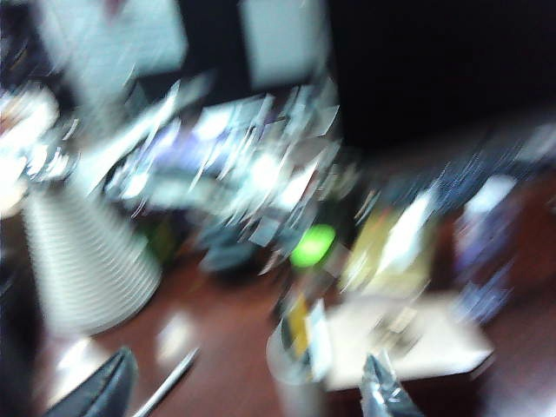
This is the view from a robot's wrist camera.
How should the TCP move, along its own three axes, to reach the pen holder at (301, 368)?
right: 23 mm, down: 261 mm, forward: 190 mm
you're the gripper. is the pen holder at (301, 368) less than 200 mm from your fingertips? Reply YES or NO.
NO
